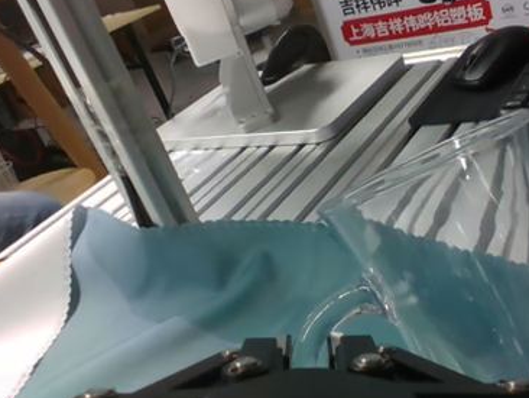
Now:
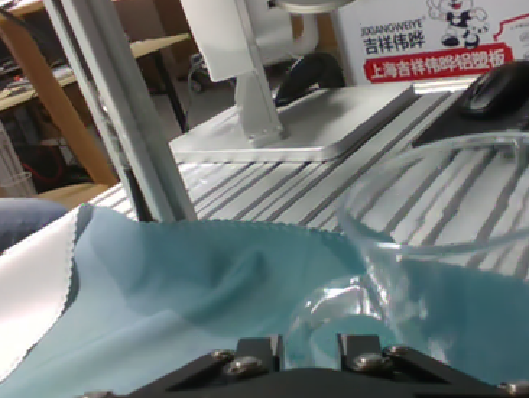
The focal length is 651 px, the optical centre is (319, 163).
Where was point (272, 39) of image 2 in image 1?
[255, 18]
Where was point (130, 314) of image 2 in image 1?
[136, 320]
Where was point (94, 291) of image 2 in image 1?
[96, 298]
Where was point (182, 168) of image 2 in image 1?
[174, 157]
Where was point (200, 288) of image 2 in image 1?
[207, 291]
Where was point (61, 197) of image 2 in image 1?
[45, 184]
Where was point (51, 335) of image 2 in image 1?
[56, 347]
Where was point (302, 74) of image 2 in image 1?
[287, 50]
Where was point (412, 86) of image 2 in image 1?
[401, 56]
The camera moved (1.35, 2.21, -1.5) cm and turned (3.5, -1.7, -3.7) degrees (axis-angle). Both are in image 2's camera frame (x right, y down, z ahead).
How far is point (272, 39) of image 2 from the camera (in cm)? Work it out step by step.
Same point in image 1: (255, 18)
Lens distortion: small
Corrected for the turn = (255, 18) rotated by (-3.5, 1.7, 3.7) degrees = (283, 56)
Parallax in y = 56 − 39 = 17 px
Pixels from centre = 56 − 163 = -107 px
Depth = (focal length × move down − pixels from centre × move ahead) / parallax = (651 × 2.21 − (-107) × (-1.5)) / 17 = (1438.71 − 160.5) / 17 = 1278.21 / 17 = 75.2 cm
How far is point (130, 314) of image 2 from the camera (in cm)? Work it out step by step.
Same point in image 1: (136, 320)
Lens distortion: small
Corrected for the turn = (136, 320) rotated by (-3.5, 1.7, 3.7) degrees = (143, 350)
Parallax in y = 350 − 314 = 36 px
Pixels from centre = 350 − 163 = 187 px
Depth = (focal length × move down − pixels from centre × move ahead) / parallax = (651 × 2.21 − 187 × (-1.5)) / 36 = (1438.71 − (-280.5)) / 36 = 1719.21 / 36 = 47.8 cm
